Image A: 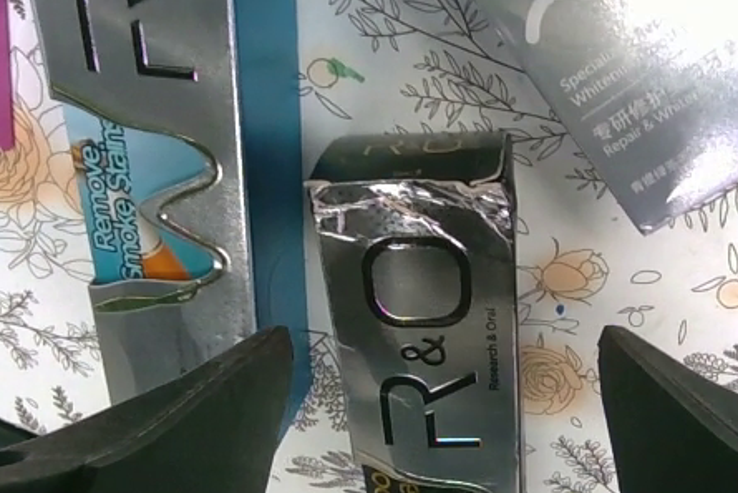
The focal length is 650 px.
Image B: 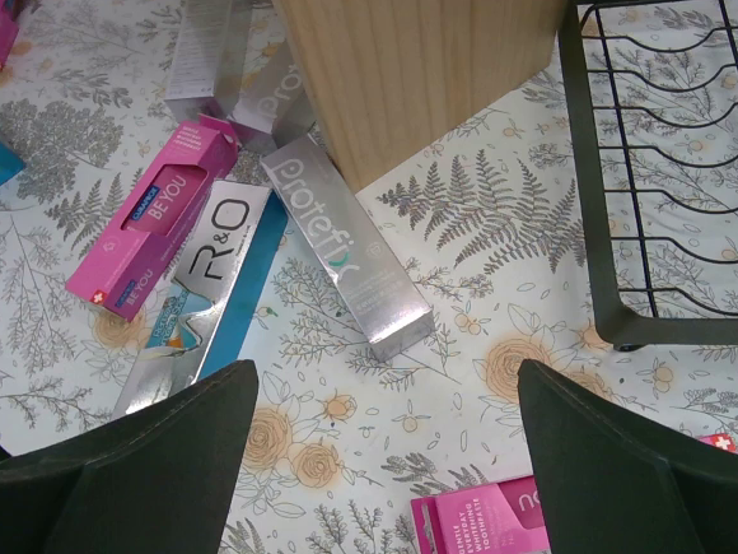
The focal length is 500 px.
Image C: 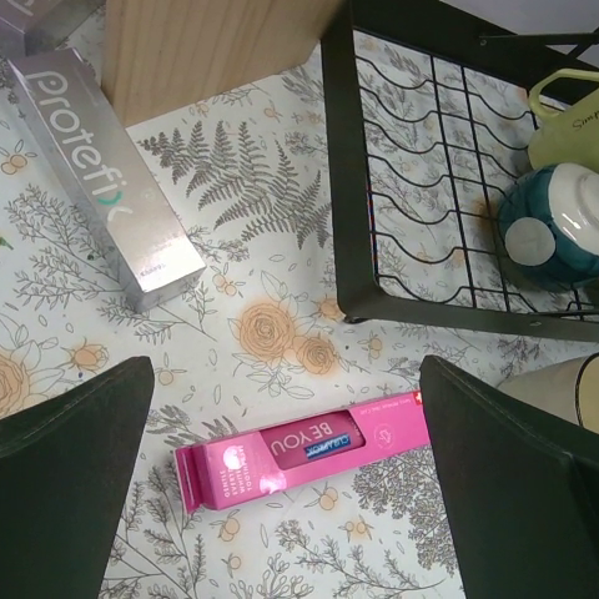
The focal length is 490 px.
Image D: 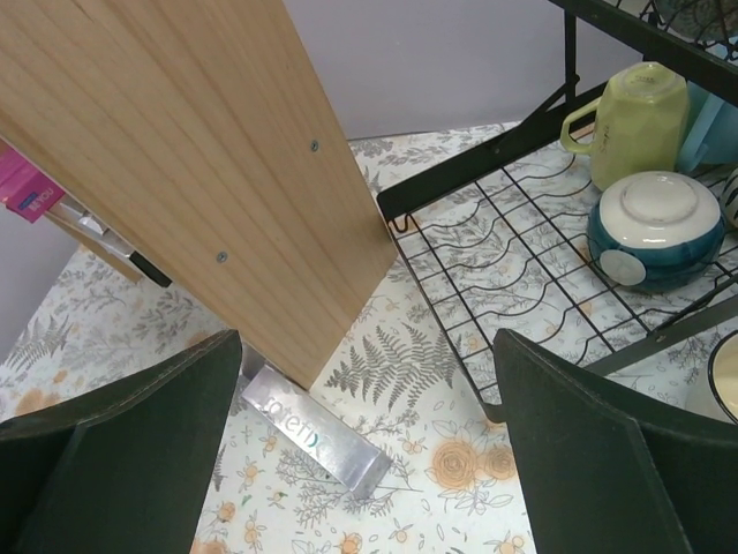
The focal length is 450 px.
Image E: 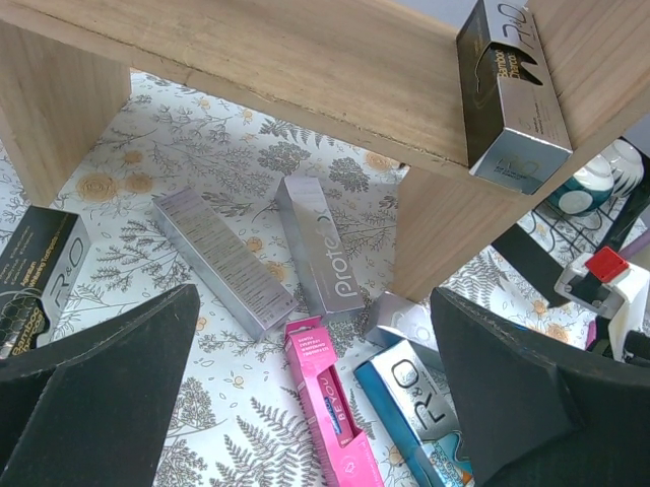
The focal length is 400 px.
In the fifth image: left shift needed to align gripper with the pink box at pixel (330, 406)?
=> no
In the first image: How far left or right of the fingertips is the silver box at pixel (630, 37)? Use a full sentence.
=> To be in line with the silver box at pixel (630, 37), the fingertips should slide 37 millimetres right.
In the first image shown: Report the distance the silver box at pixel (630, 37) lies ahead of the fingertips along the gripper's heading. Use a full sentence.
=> The along-axis distance from the fingertips to the silver box at pixel (630, 37) works out to 34 millimetres.
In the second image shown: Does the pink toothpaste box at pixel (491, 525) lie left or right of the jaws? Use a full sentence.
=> With the gripper as reference, the pink toothpaste box at pixel (491, 525) sits to the right.
